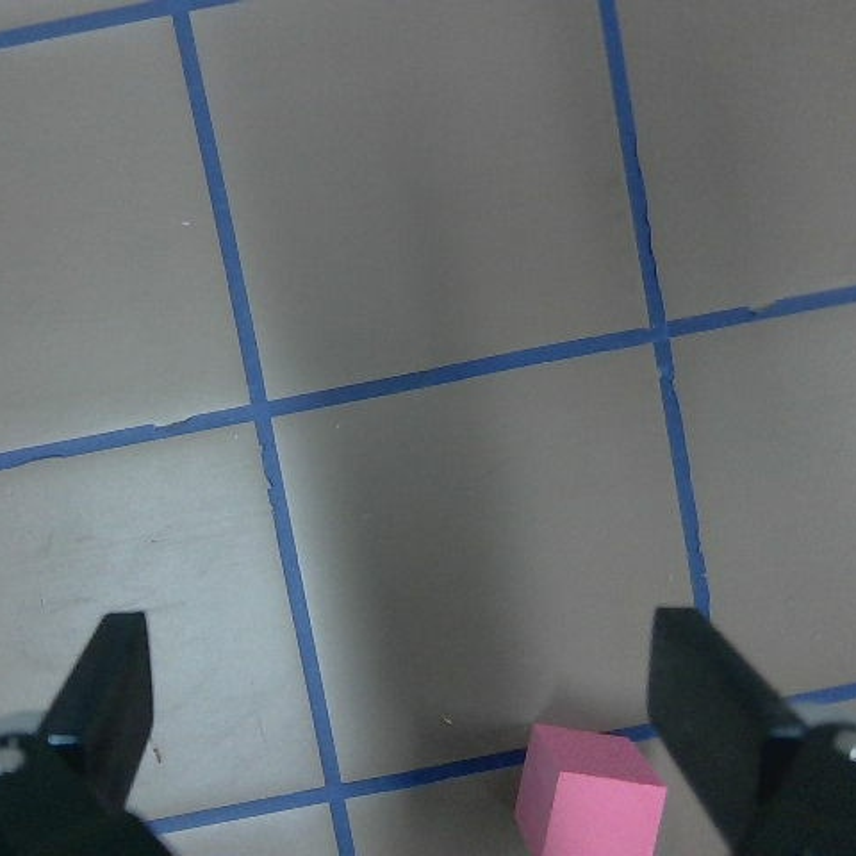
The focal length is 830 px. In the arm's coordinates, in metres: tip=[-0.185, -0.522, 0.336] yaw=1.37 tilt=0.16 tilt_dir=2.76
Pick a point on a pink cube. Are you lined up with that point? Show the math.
Pink cube: at (592, 798)
Going straight down, the gripper lands at: (357, 463)
Gap right in the image ≈ 0.123 m
Gap up in the image ≈ -0.177 m
Image right, in the arm's axes = (cos(yaw), sin(yaw)) = (cos(1.37), sin(1.37)) = (0.199, 0.980)
Image up, in the arm's axes = (-sin(yaw), cos(yaw)) = (-0.980, 0.199)
Move = gap right × image right + gap up × image up = 0.123 × (0.199, 0.980) + (-0.177) × (-0.980, 0.199) = (0.198, 0.085) m
Target = tip + move = (-0.185, -0.522) + (0.198, 0.085) = (0.013, -0.437) m
Length of the move = √(0.198² + 0.085²) = 0.215 m
Lined up (within 0.02 m)? 0.215 ≥ 0.02, so no
